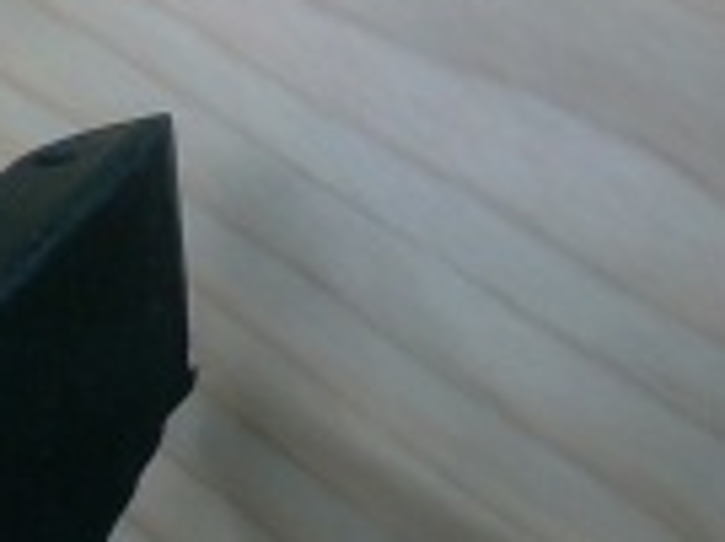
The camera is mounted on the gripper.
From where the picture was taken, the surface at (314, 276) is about 0.12 m away.
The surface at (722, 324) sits 0.11 m from the camera.
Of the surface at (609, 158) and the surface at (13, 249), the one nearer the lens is the surface at (13, 249).
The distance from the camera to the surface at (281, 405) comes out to 0.11 m.
